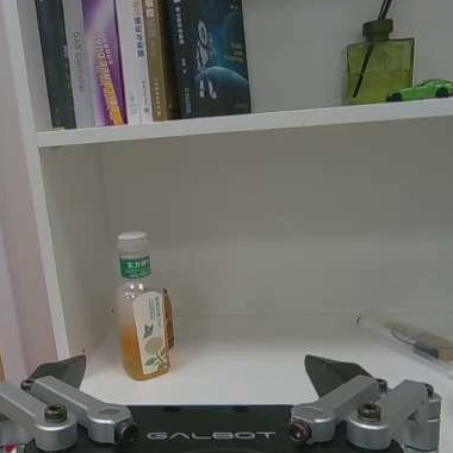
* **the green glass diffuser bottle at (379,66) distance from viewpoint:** 65 centimeters.
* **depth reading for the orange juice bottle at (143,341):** 62 centimeters.
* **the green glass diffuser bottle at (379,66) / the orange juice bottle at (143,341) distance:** 51 centimeters.
